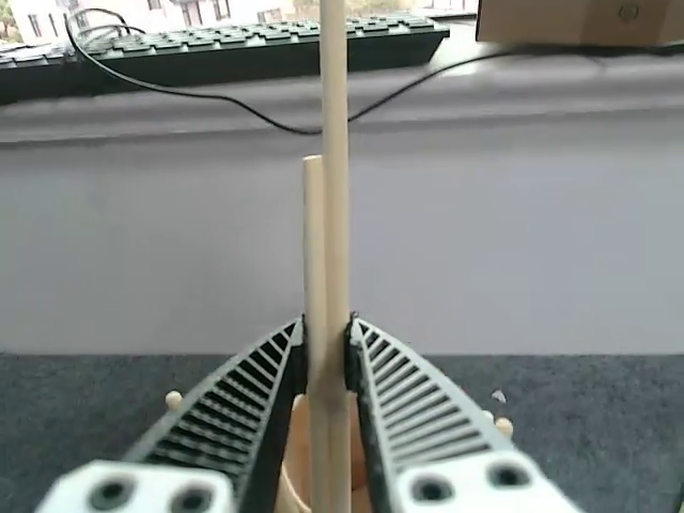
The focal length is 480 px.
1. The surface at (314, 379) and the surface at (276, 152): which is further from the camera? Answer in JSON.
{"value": "surface at (276, 152)"}
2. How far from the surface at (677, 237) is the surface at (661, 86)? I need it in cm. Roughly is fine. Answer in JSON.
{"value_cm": 14}
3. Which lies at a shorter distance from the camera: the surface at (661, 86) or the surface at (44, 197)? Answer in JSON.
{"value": "surface at (661, 86)"}
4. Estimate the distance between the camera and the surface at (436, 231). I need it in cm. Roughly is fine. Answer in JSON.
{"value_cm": 41}
